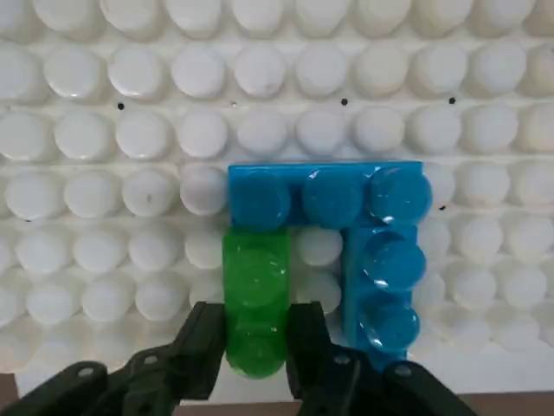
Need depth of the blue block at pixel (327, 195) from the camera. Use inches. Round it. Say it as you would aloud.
six inches
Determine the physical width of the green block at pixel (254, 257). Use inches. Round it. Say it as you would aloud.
one inch
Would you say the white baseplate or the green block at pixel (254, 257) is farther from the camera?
the white baseplate
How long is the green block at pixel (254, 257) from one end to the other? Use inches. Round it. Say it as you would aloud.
two inches
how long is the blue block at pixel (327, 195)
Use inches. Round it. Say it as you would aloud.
four inches
